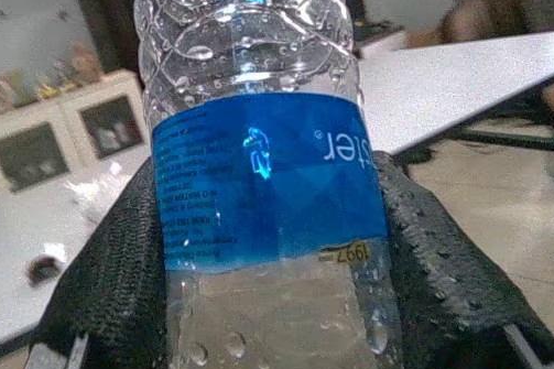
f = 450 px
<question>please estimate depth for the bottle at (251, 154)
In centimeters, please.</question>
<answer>6.7 cm</answer>
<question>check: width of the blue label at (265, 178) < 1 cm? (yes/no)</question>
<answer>no</answer>
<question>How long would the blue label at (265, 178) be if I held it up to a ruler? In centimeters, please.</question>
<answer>3.6 cm</answer>
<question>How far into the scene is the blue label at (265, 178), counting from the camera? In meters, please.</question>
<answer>0.066 m</answer>
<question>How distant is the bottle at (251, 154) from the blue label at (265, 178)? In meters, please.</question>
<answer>0.004 m</answer>
